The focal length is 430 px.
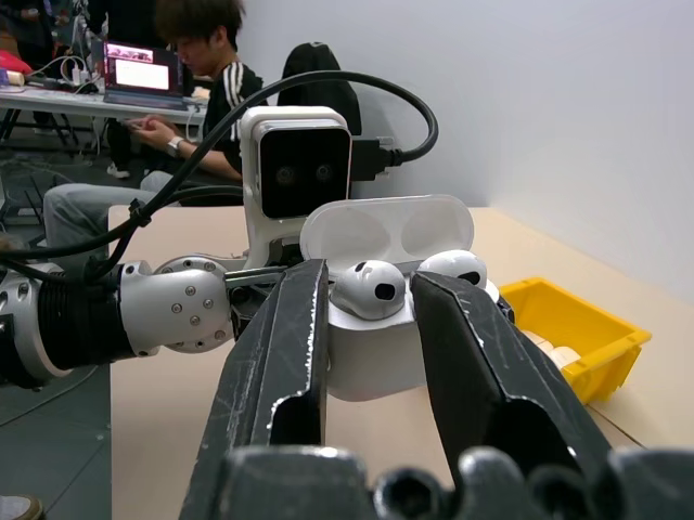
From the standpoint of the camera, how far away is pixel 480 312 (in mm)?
72

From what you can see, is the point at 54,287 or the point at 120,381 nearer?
the point at 54,287

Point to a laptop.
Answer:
[142, 74]

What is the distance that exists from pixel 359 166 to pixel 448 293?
0.154m

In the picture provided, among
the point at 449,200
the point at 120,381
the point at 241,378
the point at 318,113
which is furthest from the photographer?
the point at 120,381

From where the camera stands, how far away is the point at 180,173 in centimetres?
21.0

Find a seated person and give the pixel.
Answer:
[207,65]

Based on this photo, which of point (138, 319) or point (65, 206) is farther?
point (65, 206)

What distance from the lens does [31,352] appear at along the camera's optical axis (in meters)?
0.220

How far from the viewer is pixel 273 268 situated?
21.4 cm

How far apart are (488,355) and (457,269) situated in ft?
0.193

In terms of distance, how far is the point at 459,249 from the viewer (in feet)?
0.453

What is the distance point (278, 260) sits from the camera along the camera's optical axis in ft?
0.700

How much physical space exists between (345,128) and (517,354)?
0.151 meters

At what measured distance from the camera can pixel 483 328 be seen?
69mm

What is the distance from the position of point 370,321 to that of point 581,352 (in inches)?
15.57

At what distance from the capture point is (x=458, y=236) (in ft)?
0.452

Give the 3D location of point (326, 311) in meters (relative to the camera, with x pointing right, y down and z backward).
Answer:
(-0.003, 0.010, -0.082)

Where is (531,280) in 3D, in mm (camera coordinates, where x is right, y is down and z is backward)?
(193, 20, -433)
